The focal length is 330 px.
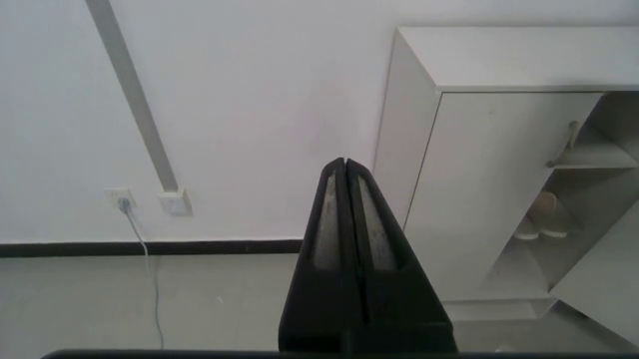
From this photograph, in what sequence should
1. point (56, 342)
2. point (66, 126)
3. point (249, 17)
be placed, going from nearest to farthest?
1. point (249, 17)
2. point (66, 126)
3. point (56, 342)

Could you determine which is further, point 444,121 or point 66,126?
point 66,126

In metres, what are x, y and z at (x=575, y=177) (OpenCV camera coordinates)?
(0.601, -0.016, 0.760)

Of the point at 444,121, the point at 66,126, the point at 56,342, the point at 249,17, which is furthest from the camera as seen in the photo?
the point at 56,342

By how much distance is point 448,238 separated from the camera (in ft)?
2.12

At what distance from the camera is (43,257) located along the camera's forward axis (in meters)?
1.02

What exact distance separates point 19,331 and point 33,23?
0.81 meters

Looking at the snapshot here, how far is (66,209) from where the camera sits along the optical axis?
0.90 metres

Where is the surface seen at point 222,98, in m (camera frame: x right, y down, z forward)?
(-0.202, -0.181, 0.691)

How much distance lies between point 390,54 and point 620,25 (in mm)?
450

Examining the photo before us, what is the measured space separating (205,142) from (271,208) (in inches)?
10.51

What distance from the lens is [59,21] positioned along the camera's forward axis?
58.6 centimetres

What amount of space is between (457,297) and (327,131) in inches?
21.49

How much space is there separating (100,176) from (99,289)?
1.229 feet

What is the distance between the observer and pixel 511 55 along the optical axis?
1.624ft

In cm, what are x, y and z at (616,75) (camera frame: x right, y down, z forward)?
(41.2, -15.0, 45.0)

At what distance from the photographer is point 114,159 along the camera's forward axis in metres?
0.79

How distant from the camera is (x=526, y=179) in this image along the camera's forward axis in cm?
54.4

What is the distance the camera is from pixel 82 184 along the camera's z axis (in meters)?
0.84

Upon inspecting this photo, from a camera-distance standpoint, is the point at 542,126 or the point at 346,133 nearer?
the point at 542,126

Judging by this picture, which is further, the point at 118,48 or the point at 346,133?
the point at 346,133

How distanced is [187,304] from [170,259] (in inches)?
6.57

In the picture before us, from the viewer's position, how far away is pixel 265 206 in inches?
36.14
